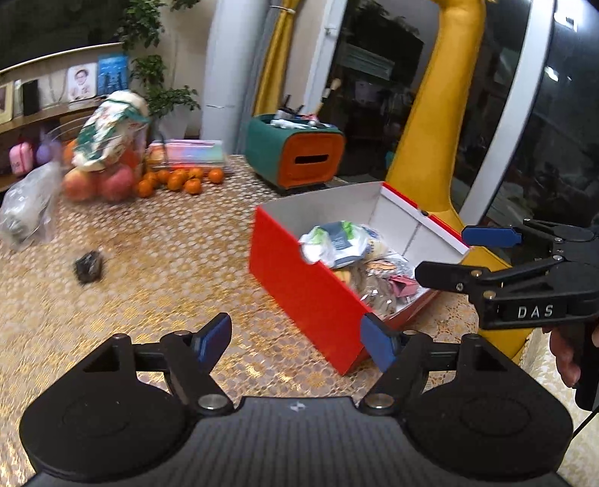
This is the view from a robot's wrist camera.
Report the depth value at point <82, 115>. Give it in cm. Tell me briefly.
107.8 centimetres.

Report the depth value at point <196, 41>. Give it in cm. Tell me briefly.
137.7 centimetres.

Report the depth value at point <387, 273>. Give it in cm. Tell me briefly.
42.2 centimetres.

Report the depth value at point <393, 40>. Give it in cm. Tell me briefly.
169.4 centimetres.

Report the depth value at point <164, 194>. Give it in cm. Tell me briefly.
53.0 centimetres.

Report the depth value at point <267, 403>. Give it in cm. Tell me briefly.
5.8 centimetres.

